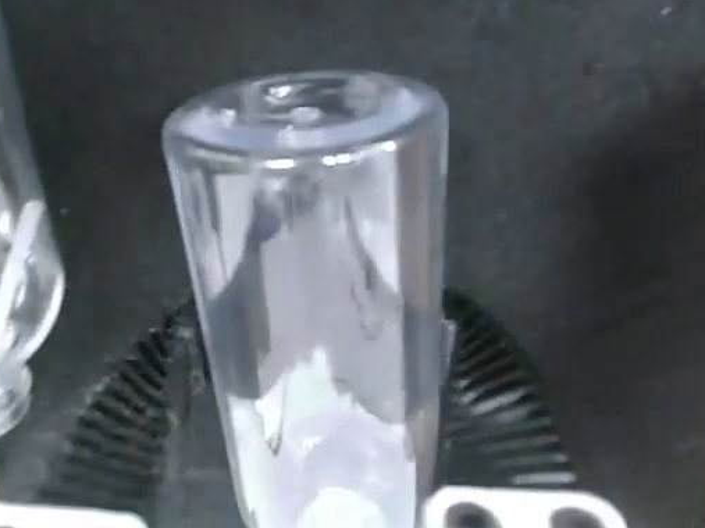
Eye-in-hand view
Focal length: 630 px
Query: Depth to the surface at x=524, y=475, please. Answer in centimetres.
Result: 8.8
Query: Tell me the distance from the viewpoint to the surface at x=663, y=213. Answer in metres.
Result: 0.125
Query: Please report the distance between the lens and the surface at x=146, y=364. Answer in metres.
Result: 0.105
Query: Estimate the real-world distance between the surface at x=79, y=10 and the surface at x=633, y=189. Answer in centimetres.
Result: 10.6
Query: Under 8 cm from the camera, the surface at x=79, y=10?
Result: Nope
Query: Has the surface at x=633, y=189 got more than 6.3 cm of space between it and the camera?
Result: Yep
